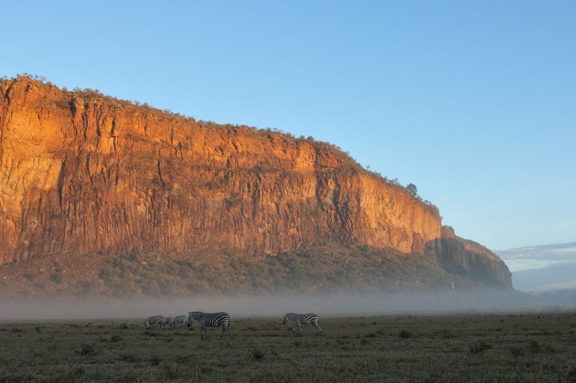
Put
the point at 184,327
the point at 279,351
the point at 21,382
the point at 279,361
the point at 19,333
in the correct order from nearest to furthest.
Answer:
the point at 21,382 → the point at 279,361 → the point at 279,351 → the point at 19,333 → the point at 184,327

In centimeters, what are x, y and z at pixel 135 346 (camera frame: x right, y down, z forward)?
(-722, 733, 2367)

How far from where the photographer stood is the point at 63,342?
992 inches

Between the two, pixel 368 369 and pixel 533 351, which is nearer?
pixel 368 369

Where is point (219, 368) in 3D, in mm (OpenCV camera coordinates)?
(-2193, 5678, 16062)

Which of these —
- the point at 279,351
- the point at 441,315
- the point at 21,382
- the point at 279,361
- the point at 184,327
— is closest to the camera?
the point at 21,382

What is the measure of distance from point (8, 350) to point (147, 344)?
6.03m

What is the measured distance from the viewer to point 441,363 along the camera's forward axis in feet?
52.9

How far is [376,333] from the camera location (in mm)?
30250

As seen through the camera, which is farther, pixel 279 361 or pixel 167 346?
pixel 167 346

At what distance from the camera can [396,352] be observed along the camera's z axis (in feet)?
64.3

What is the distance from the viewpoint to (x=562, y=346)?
20.5 m

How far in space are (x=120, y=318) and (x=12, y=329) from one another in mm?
38665

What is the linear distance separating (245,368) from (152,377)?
3.27 metres

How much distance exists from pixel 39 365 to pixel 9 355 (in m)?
3.47

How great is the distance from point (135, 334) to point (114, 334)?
1.35 metres

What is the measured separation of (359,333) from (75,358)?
679 inches

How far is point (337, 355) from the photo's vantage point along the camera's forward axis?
19.1m

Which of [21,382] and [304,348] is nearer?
[21,382]

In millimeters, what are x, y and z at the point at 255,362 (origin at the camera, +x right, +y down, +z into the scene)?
(-1142, 5927, 17375)

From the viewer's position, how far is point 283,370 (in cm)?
1507

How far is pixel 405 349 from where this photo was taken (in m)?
21.0

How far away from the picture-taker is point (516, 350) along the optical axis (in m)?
18.3
